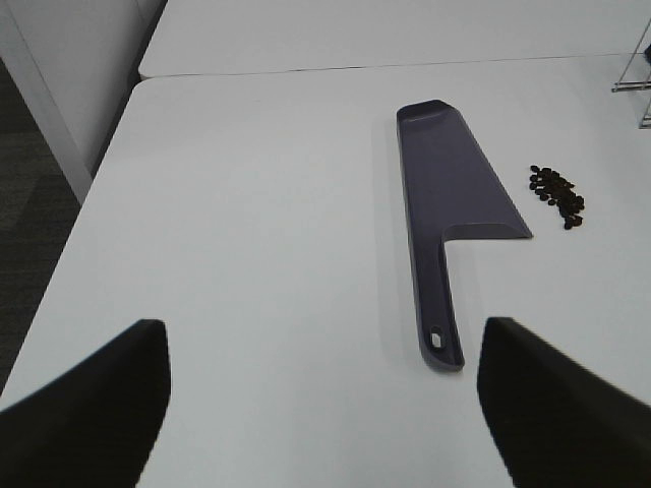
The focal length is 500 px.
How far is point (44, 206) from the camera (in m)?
1.57
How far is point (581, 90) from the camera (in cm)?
63.9
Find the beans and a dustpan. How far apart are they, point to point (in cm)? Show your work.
Beans: at (557, 193), depth ≈ 52.1 cm
Dustpan: at (449, 203), depth ≈ 51.2 cm
Difference across the image ≈ 11.4 cm
Depth difference = 52.1 - 51.2 = 0.9 cm
Straight-line distance = sqrt(difference across the image^2 + depth difference^2) = sqrt(11.4^2 + 0.9^2) = 11.4 cm
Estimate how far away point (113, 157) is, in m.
0.58
